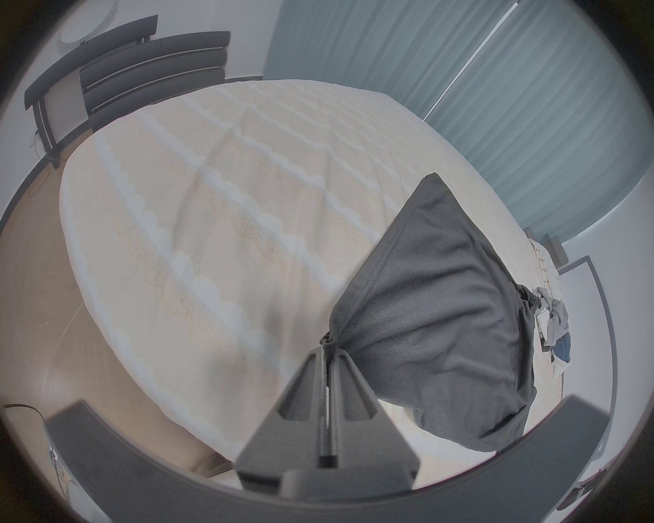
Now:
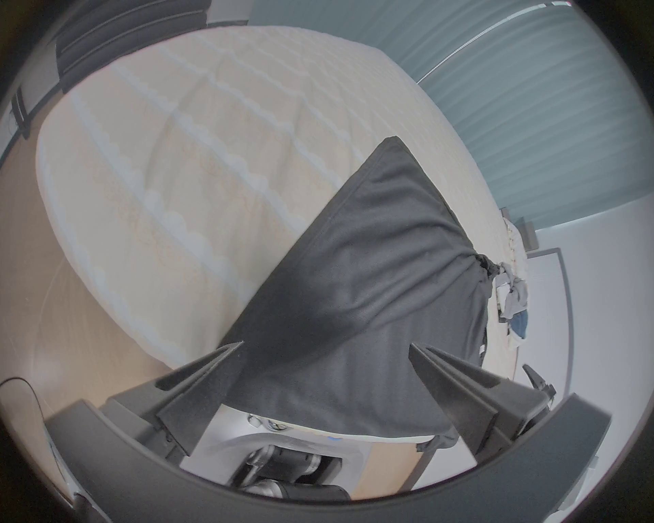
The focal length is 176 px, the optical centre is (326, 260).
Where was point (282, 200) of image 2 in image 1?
[322, 261]
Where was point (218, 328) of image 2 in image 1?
[257, 408]
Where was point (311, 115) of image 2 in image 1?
[339, 167]
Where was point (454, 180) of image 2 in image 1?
[480, 212]
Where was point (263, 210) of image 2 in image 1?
[302, 275]
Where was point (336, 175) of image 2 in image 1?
[373, 228]
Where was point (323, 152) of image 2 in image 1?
[356, 205]
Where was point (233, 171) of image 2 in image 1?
[268, 232]
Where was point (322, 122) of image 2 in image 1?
[350, 174]
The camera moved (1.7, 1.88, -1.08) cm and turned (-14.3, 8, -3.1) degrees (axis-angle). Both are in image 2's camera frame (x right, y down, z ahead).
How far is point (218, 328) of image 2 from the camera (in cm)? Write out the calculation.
Match in image 1: (257, 408)
Lens distortion: too large to triangulate
Depth by eye ≈ 11.2 cm
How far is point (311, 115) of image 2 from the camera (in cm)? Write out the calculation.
Match in image 1: (339, 167)
Lens distortion: too large to triangulate
Depth by eye ≈ 19.5 cm
